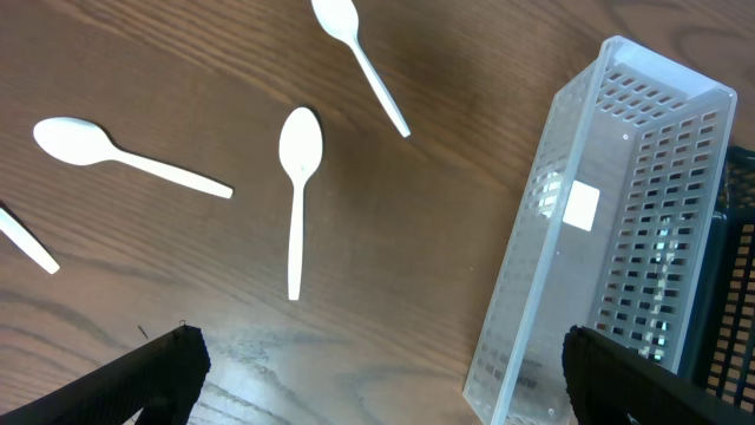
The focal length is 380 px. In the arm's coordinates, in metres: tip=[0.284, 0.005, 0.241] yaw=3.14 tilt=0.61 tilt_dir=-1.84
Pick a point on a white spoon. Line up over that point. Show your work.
White spoon: at (300, 135)
Where the gripper would land: (329, 285)
Offset right in the picture ≈ -0.030 m
Offset up in the picture ≈ 0.134 m
Picture right, in the arm's axes = (cos(yaw), sin(yaw)) = (cos(3.14), sin(3.14)) = (-1.000, 0.002)
Picture up, in the arm's axes = (-sin(yaw), cos(yaw)) = (-0.002, -1.000)
Move = offset right * picture right + offset up * picture up = -0.030 * (-1.000, 0.002) + 0.134 * (-0.002, -1.000) = (0.030, -0.134) m
Goal = tip + move = (0.284, 0.005) + (0.030, -0.134) = (0.314, -0.129) m
Length of the move = sqrt(0.030^2 + (-0.134)^2) = 0.137 m
Lined up to begin with (within 0.02 m)? 0.137 >= 0.02, so no
